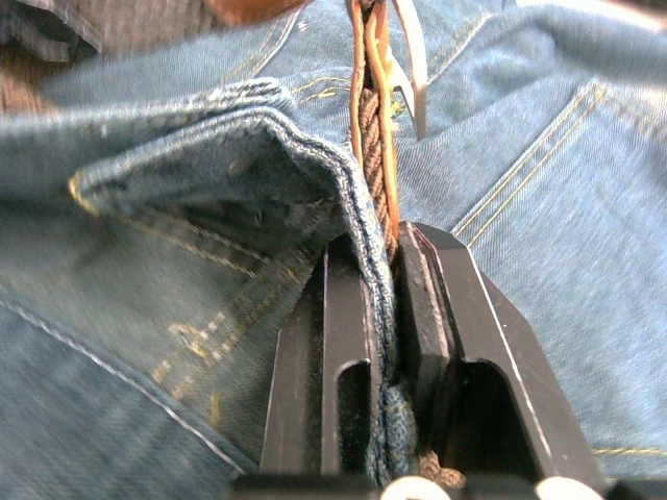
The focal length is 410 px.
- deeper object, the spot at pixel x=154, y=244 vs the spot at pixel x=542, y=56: spot at pixel x=542, y=56
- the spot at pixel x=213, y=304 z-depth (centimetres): 10.3
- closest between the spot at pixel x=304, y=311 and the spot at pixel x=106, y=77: spot at pixel x=304, y=311
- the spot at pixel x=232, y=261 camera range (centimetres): 11.0
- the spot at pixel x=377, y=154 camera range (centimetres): 7.7
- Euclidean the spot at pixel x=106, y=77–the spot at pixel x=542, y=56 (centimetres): 22.1
